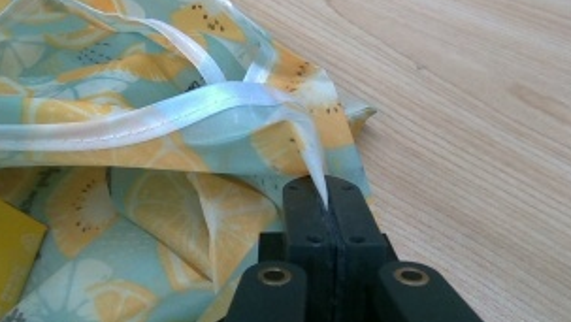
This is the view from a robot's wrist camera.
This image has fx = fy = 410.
<question>What distance is the point at (473, 34) from the camera at?
(A) 119 mm (B) 376 mm (C) 256 mm (D) 175 mm</question>
<answer>D</answer>
<question>What's the z-distance of the point at (394, 93) from the camera?
(A) 93 mm (B) 164 mm</question>
<answer>B</answer>
<question>How far is it from the point at (166, 110) over to the point at (473, 34)?
(A) 229 mm (B) 136 mm</question>
<answer>B</answer>
<question>Work out how far the point at (166, 110) is from the camera's viewpoint.
(A) 49 mm (B) 105 mm (C) 23 mm</question>
<answer>B</answer>
<question>Say the depth of the point at (48, 266).
(A) 128 mm (B) 64 mm</question>
<answer>A</answer>
<question>Which is at less depth: the point at (253, 200) or the point at (549, 87)?
(A) the point at (549, 87) (B) the point at (253, 200)</question>
<answer>B</answer>
<question>How far would I have to move to get from the point at (138, 153) to the point at (394, 93) in a straight line?
(A) 47 mm (B) 102 mm</question>
<answer>B</answer>
<question>What's the distance from my viewpoint to the point at (138, 153)?
(A) 108 mm (B) 37 mm (C) 63 mm</question>
<answer>A</answer>
